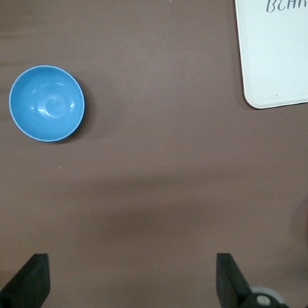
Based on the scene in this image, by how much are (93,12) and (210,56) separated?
242 mm

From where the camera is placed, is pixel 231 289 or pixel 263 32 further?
pixel 263 32

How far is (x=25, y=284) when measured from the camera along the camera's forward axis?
0.122 m

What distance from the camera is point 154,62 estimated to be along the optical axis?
550mm

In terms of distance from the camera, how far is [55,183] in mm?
575

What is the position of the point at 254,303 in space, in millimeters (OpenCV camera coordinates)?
(37, 55, 104)

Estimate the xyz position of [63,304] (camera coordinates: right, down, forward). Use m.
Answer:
(-0.196, 0.325, 0.607)

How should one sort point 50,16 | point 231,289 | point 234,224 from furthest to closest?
point 234,224 → point 50,16 → point 231,289

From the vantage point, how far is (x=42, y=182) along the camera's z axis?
0.574m

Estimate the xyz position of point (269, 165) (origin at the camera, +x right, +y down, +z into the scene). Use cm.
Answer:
(23.5, 2.4, 57.8)

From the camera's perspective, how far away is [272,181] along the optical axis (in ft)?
1.909

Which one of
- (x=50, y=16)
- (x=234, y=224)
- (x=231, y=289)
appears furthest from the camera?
(x=234, y=224)

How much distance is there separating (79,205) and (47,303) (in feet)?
0.761

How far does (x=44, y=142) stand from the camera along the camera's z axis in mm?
566

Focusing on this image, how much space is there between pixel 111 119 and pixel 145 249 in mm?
279

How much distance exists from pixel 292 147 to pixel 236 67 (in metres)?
0.197

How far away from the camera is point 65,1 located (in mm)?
533

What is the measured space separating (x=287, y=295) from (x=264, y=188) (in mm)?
245

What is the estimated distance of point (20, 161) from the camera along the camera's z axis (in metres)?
0.568

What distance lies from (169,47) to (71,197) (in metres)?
0.358

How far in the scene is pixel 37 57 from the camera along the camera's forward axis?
21.42 inches
